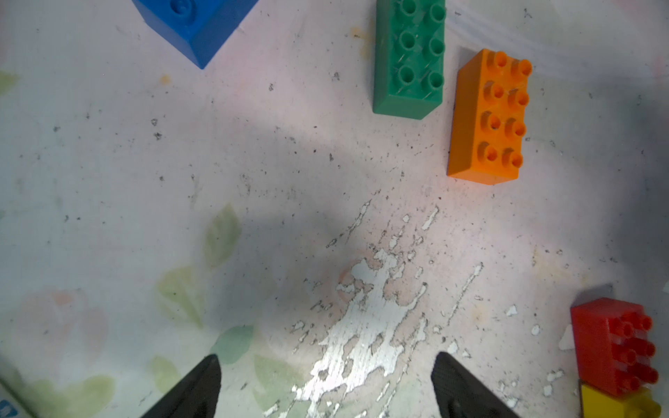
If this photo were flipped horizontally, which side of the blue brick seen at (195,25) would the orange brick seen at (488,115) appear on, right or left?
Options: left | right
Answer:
left
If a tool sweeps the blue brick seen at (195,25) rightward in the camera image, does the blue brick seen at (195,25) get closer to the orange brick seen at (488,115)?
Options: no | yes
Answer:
yes
